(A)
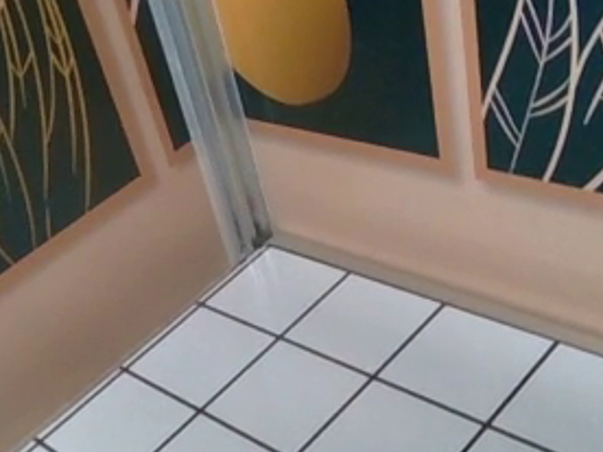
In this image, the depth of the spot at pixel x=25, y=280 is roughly 734 millimeters.
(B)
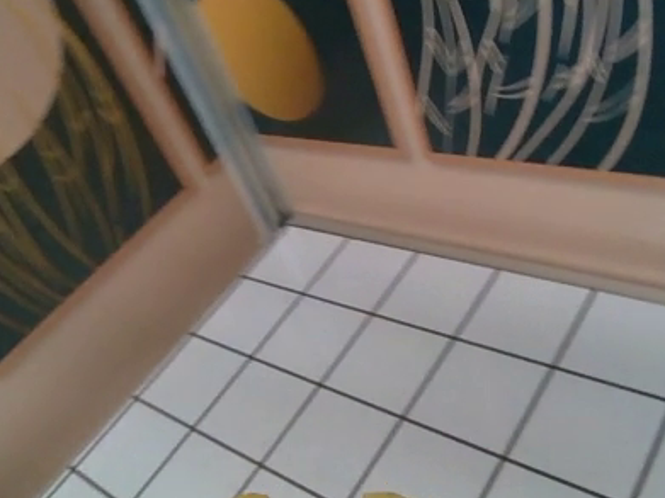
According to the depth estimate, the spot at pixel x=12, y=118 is 663 millimeters from the camera.
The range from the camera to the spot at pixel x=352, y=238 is 832 millimeters.
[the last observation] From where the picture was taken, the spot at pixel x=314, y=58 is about 714 millimeters away.
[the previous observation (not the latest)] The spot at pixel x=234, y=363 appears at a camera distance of 727 millimeters.
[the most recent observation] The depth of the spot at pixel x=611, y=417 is 545 millimeters.
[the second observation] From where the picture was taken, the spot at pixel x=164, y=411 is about 714 millimeters away.
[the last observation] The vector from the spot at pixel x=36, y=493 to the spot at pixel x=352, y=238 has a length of 459 millimeters.
